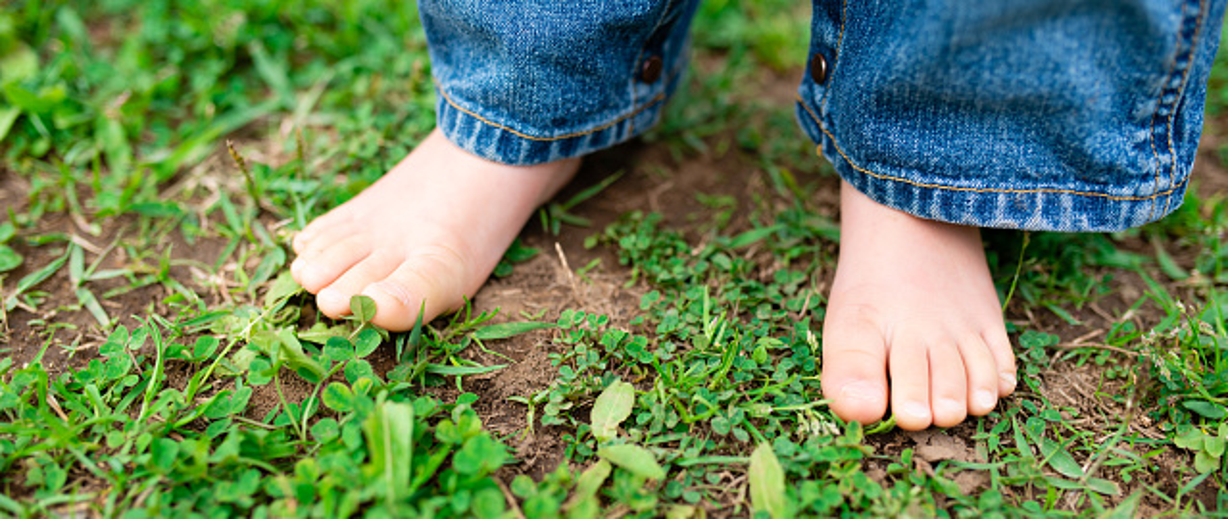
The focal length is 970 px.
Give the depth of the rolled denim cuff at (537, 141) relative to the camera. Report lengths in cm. That's 34 cm.
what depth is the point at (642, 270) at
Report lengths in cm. Estimated at 36 cm.
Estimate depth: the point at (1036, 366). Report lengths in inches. Roughly 13 in.
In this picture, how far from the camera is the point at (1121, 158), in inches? Somewhere near 11 in.
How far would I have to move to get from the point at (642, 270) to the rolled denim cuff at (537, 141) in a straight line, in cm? Just about 6 cm.
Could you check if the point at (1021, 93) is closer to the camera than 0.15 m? no
